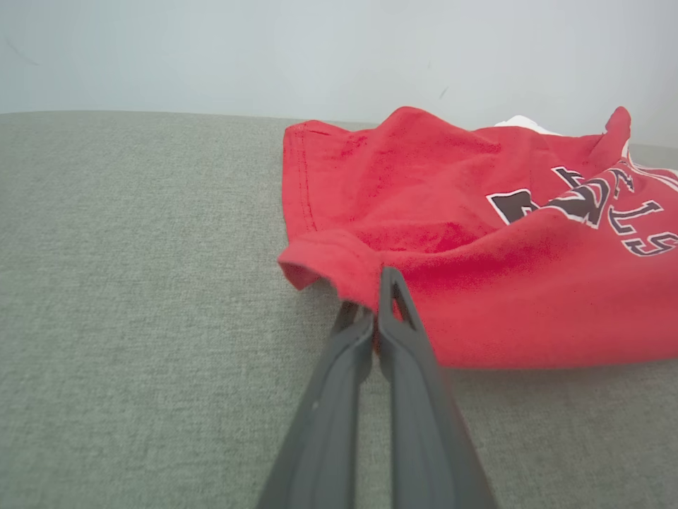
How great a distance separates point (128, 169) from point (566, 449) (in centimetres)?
32.0

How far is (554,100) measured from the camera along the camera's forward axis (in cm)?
56.1

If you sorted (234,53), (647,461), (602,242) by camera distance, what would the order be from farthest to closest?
(234,53) → (602,242) → (647,461)

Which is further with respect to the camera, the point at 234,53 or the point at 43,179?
the point at 234,53

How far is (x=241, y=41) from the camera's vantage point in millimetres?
495

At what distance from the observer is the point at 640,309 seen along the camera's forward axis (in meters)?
0.160

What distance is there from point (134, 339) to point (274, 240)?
3.47 inches

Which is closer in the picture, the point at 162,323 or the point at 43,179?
the point at 162,323

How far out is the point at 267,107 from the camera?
1.800 feet

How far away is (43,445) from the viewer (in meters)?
0.129

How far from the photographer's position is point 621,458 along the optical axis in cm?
13.3

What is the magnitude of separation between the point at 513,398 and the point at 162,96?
0.592 meters

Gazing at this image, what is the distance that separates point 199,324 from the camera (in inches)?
6.60

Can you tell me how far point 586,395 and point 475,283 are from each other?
0.256ft

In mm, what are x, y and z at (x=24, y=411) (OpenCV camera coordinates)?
(-124, 62, 137)

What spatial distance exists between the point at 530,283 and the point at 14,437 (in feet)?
0.750

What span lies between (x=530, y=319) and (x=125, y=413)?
0.578 feet

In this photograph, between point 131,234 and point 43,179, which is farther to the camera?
point 43,179

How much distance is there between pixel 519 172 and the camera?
25.6 centimetres

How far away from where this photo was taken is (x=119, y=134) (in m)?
0.314

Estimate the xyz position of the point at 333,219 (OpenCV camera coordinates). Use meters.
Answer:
(-0.003, -0.022, 0.221)

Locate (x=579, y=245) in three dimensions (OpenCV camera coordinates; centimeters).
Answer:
(13.5, -0.5, 17.9)

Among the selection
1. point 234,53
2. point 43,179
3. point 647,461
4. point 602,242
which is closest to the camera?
point 647,461
